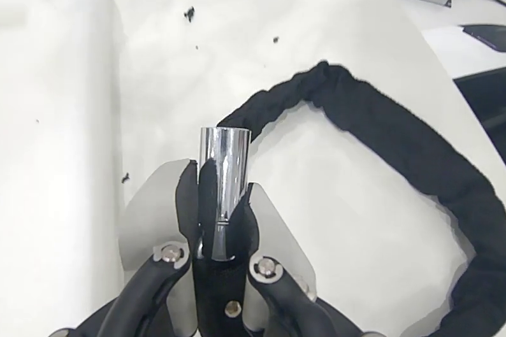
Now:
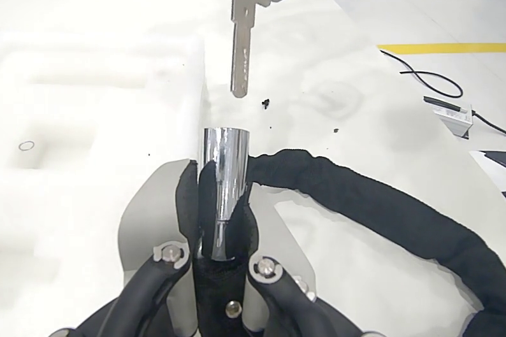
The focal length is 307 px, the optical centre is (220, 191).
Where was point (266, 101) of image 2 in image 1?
[189, 11]
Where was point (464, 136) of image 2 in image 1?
[447, 3]
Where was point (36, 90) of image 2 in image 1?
out of view
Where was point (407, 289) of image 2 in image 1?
[346, 225]
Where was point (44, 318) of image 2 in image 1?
out of view
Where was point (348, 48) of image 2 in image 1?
out of view
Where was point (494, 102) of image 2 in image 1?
out of view
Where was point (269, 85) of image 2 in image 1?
out of view
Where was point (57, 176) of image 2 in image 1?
out of view
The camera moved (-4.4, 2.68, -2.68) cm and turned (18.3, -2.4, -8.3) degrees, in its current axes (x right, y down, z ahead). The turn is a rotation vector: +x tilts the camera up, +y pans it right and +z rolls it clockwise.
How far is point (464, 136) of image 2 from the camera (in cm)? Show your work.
In image 1: (447, 3)
Lens distortion: too large to triangulate
Estimated depth ≈ 119.8 cm
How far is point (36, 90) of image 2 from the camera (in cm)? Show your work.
In image 1: out of view, so can't triangulate
Estimated depth ≈ 25.0 cm
